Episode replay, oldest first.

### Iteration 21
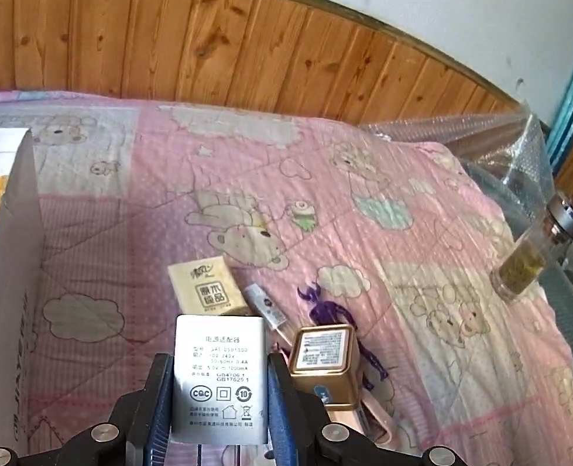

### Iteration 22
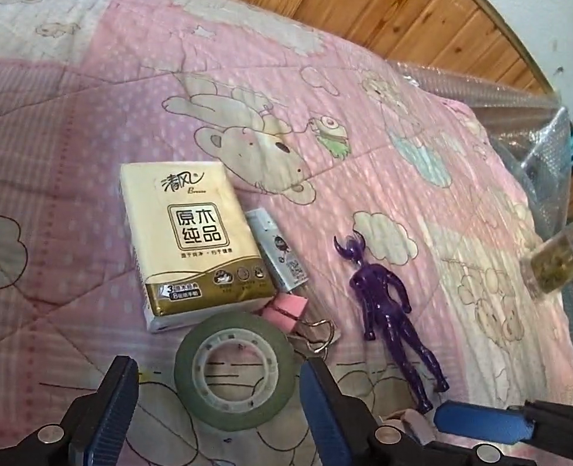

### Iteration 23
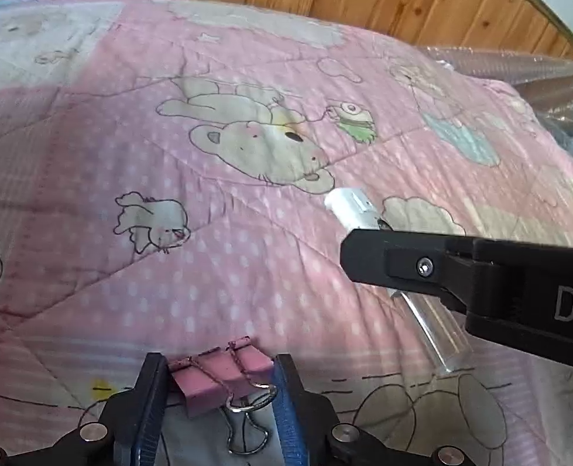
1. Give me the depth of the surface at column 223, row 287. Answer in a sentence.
Along the camera's viewing axis, the surface at column 223, row 287 is 14.5 centimetres out.
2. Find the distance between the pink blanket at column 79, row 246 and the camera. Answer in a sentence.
As far as I can tell, the pink blanket at column 79, row 246 is 13.4 centimetres from the camera.
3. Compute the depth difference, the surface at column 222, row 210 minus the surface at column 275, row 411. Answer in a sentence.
Taking the surface at column 275, row 411 as the reference, the surface at column 222, row 210 is farther away by 6.4 centimetres.
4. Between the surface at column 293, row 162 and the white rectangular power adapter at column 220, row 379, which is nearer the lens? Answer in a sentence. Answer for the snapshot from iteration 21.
Comparing the white rectangular power adapter at column 220, row 379 and the surface at column 293, row 162, the smaller distance from the camera belongs to the white rectangular power adapter at column 220, row 379.
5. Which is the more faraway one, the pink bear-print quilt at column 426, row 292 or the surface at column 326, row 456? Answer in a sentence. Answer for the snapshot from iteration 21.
Of the pink bear-print quilt at column 426, row 292 and the surface at column 326, row 456, the one with the larger depth is the pink bear-print quilt at column 426, row 292.
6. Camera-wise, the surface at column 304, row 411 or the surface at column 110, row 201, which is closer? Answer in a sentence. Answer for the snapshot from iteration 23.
Between the surface at column 304, row 411 and the surface at column 110, row 201, the one that comes first in depth is the surface at column 304, row 411.
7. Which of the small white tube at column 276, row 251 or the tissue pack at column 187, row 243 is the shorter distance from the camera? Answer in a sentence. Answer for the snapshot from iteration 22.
Of the small white tube at column 276, row 251 and the tissue pack at column 187, row 243, nearest the camera position is the tissue pack.
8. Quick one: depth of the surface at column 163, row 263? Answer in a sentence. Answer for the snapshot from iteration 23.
Looking through the camera, the surface at column 163, row 263 is about 14.3 centimetres away.
